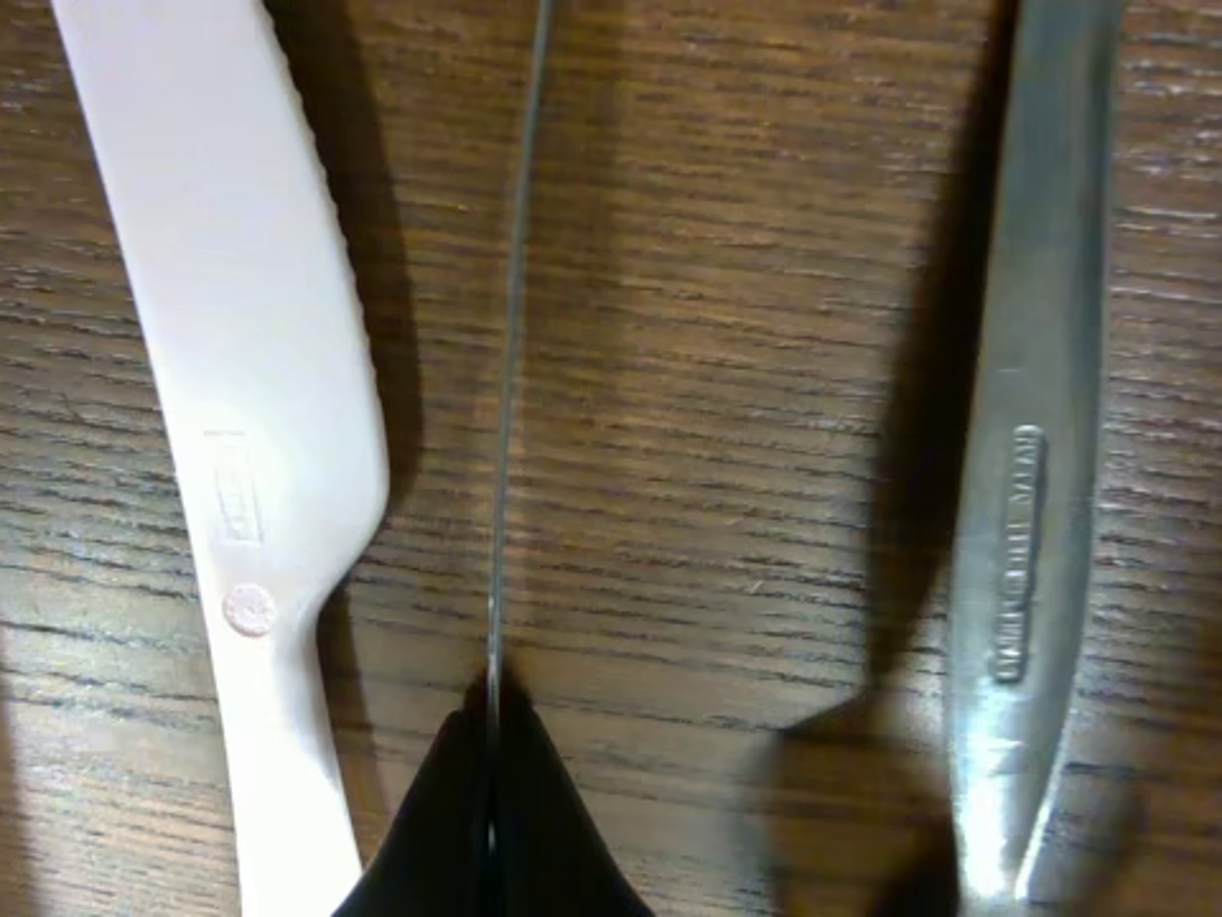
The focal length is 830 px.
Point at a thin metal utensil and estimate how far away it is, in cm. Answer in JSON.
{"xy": [1022, 559], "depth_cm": 7.9}
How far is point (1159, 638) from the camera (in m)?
0.08
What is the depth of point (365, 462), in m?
0.08
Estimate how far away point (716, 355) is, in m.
0.08
